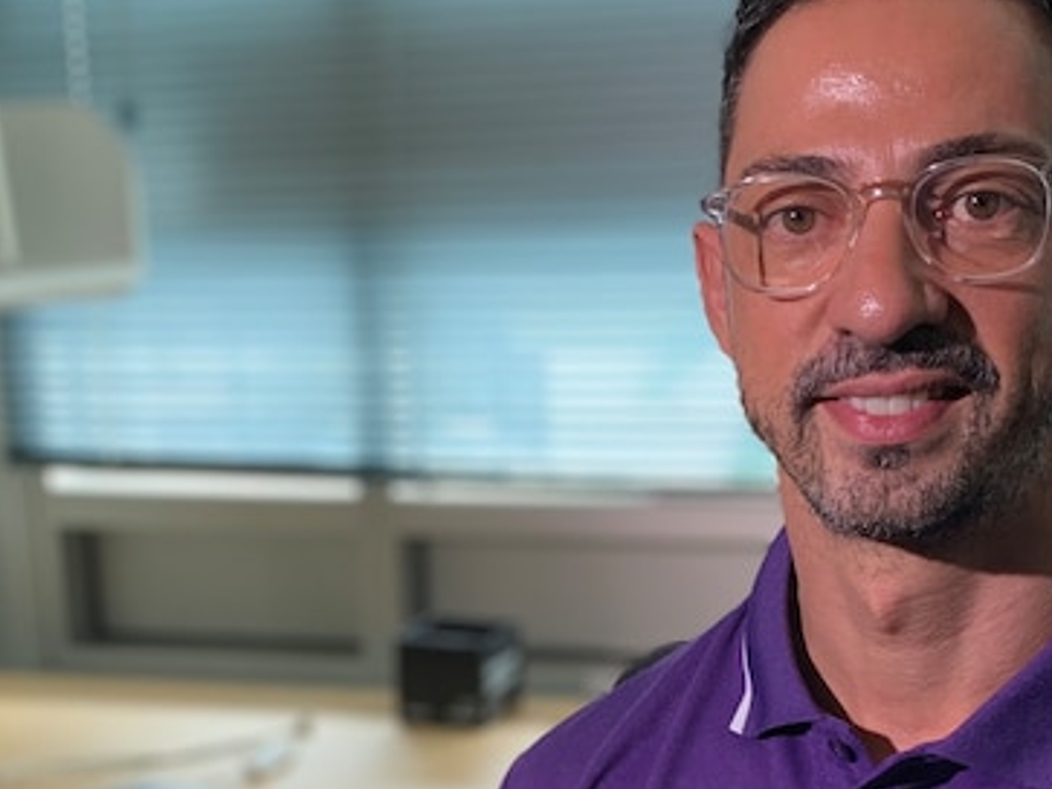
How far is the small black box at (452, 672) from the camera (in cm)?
224.0
